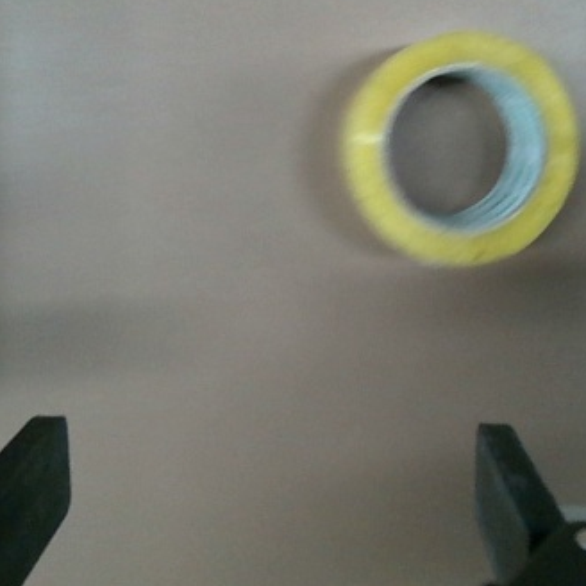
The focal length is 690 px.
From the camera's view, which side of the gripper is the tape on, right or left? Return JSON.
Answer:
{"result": "right"}
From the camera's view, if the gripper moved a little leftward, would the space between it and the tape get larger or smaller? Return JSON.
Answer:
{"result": "larger"}
